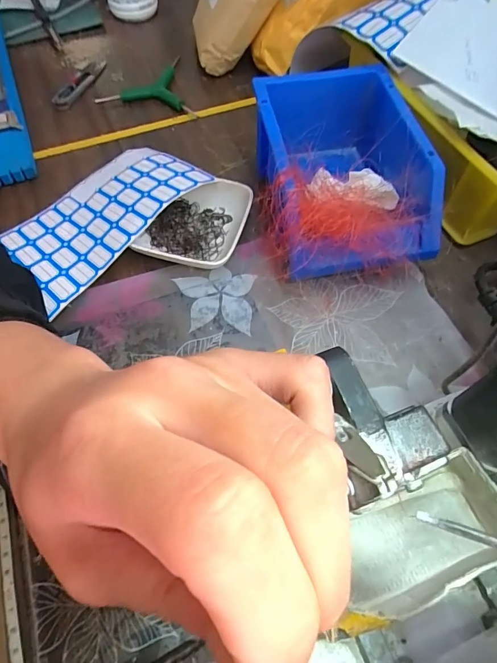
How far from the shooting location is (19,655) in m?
0.221

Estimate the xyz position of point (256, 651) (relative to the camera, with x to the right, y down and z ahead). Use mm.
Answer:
(1, 50, 63)

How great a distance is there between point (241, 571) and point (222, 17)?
1.788 ft

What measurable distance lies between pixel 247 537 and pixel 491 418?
7.07 inches

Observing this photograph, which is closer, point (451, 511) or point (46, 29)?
point (451, 511)

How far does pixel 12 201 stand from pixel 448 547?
18.12 inches

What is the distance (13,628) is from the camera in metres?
0.226

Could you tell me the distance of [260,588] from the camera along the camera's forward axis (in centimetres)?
6.3

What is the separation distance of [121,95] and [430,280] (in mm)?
401

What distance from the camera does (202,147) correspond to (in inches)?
16.62

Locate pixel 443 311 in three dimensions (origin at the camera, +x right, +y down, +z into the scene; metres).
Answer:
(0.158, -0.016, 0.325)

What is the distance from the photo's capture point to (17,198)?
0.399 meters

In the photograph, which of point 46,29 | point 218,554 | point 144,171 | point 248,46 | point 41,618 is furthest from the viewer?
point 46,29

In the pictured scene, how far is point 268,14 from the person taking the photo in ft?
1.458

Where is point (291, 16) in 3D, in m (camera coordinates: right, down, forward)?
(0.046, -0.339, 0.430)

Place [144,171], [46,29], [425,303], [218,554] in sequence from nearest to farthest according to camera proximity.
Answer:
[218,554] < [425,303] < [144,171] < [46,29]

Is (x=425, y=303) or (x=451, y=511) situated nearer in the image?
(x=451, y=511)

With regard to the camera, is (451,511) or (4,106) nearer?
(451,511)

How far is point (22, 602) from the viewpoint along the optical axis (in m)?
0.230

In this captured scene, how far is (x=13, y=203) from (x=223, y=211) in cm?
21.1

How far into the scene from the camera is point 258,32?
0.459 m

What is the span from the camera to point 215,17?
0.456 m

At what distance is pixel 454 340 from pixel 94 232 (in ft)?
1.030
